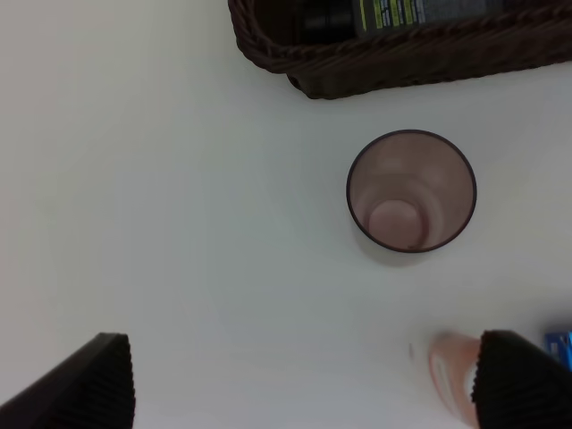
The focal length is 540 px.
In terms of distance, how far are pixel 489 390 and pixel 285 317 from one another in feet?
0.955

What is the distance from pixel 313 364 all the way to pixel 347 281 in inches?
2.49

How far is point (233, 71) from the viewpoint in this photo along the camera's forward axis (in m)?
0.444

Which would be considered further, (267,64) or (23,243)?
(23,243)

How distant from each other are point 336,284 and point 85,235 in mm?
196

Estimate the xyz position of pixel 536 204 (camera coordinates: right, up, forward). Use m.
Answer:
(0.182, 0.006, 0.399)

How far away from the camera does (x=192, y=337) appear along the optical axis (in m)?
0.398

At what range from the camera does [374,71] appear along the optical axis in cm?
37.5

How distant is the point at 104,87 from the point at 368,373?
30.6 centimetres

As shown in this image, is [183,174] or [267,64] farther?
[183,174]

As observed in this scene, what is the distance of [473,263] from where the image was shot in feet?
1.291

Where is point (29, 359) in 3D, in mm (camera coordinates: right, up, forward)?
(-189, -109, 404)

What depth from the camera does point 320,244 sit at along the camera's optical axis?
406mm

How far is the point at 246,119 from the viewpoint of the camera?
0.433 meters

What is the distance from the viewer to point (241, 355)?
393mm

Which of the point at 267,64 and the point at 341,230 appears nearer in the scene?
the point at 267,64

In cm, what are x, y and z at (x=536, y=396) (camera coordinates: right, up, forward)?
(4.3, -3.2, 9.4)

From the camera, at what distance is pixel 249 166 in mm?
424

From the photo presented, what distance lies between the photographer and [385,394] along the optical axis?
379mm

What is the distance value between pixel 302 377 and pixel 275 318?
4.5cm

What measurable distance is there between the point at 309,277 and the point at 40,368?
0.683 feet
